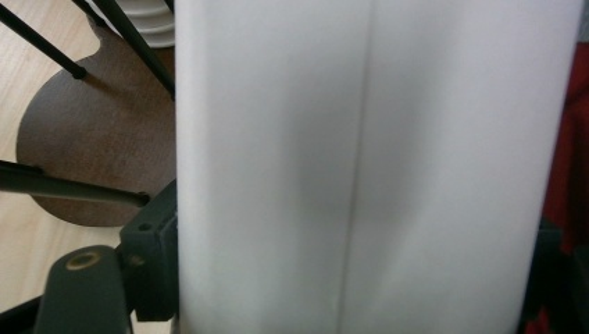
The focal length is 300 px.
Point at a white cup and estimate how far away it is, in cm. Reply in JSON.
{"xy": [375, 167], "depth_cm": 5.5}
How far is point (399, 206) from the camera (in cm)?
5.7
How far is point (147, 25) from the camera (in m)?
0.168
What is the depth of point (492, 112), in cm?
5.3
